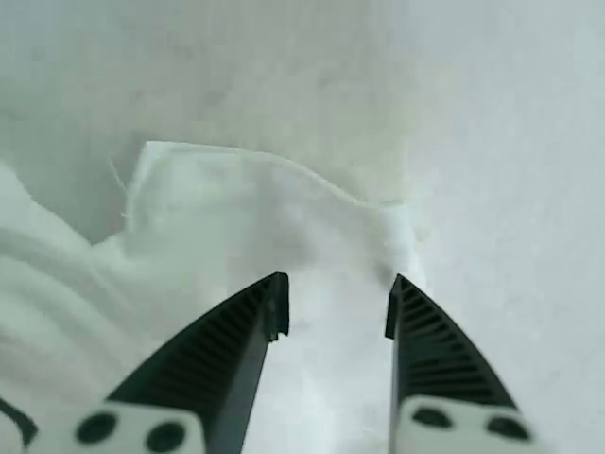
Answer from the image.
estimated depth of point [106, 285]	6.2 inches
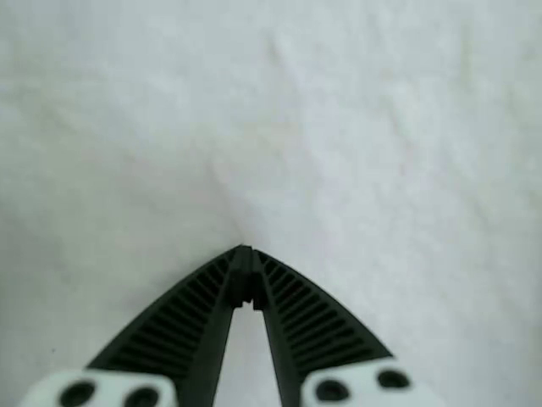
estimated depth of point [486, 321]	5.7 inches
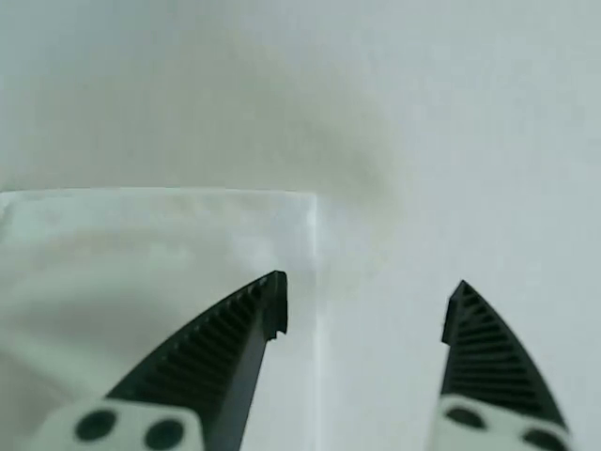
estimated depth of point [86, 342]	6.2 inches
